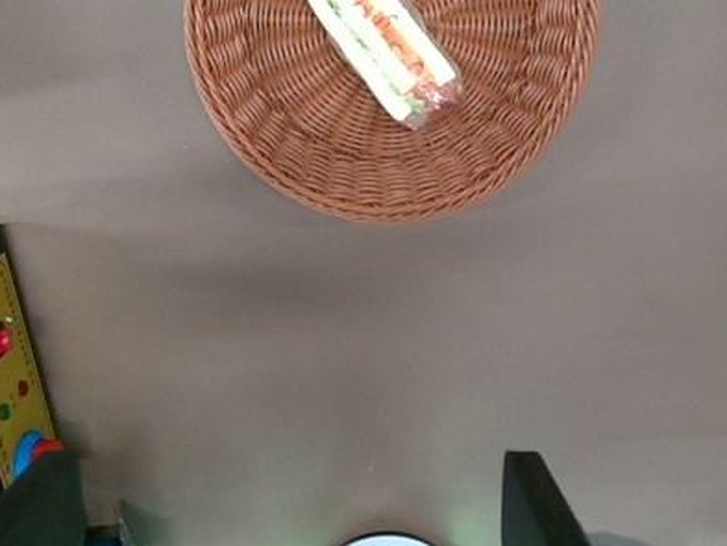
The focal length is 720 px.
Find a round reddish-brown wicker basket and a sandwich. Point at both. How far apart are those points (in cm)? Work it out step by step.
Round reddish-brown wicker basket: at (252, 130), depth ≈ 54.8 cm
Sandwich: at (383, 34), depth ≈ 46.7 cm
Offset in the image plane ≈ 10.9 cm
Depth offset = 54.8 - 46.7 = 8.1 cm
Total distance = √(offset in the image plane² + depth offset²) = √(10.9² + 8.1²) = 13.6 cm
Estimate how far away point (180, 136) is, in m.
0.59
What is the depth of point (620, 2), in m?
0.55
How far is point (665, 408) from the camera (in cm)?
67.4
